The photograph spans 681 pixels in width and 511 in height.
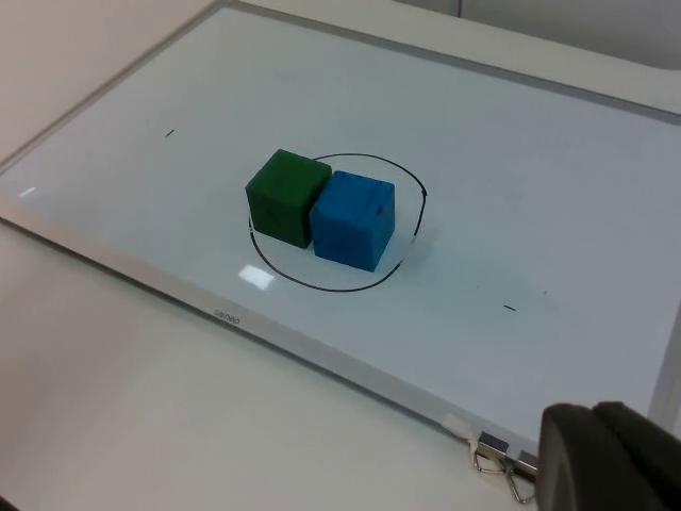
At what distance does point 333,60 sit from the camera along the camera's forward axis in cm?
69.7

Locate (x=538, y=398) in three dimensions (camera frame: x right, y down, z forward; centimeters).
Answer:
(13.1, 8.2, 42.7)

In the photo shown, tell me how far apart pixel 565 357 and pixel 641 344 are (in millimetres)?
54

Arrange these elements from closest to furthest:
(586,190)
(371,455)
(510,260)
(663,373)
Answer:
(371,455)
(663,373)
(510,260)
(586,190)

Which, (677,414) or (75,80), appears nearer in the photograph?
(677,414)

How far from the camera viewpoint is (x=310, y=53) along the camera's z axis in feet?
2.319

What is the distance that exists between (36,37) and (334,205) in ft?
1.635

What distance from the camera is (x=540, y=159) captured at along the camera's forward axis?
579mm

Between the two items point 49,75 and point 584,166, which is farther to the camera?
point 49,75

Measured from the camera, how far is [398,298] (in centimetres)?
48.5

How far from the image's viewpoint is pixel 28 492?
40.3 centimetres

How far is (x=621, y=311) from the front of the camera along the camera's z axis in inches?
18.52

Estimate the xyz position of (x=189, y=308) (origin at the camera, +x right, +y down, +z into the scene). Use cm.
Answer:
(-11.3, 2.6, 49.2)

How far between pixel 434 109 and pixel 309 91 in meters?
0.130

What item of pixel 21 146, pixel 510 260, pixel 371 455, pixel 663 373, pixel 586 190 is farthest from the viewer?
pixel 21 146

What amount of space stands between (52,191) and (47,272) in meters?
0.097

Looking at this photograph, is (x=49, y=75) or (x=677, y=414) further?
(x=49, y=75)

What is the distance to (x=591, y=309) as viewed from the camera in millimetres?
472

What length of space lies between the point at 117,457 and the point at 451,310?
0.814ft

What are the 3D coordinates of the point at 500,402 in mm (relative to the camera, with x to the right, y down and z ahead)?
(106, 85, 427)

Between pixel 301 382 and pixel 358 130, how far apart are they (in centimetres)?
27.6

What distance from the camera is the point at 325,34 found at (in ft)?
2.400

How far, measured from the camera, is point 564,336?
457 millimetres
